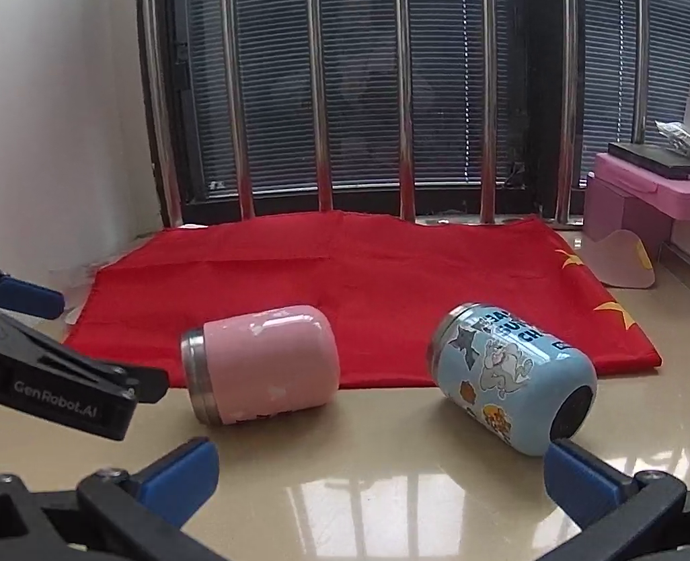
<question>Along the viewing direction, how far away is pixel (44,533)?</question>
<answer>The picture puts pixel (44,533) at a depth of 6.1 cm.</answer>
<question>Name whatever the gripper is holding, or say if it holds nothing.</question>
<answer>Nothing</answer>
<question>Looking at this photo, what's the depth of the light-blue cartoon-printed cup seen at (510,377)?</question>
<answer>The depth at the light-blue cartoon-printed cup seen at (510,377) is 30.3 cm.</answer>
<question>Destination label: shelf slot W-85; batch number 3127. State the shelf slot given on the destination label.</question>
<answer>The shelf slot is W-85.</answer>
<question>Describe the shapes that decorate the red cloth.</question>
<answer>Yellow stars</answer>
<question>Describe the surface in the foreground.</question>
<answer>A glossy beige surface</answer>
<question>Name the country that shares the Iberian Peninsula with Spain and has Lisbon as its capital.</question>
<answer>That country is Portugal.</answer>
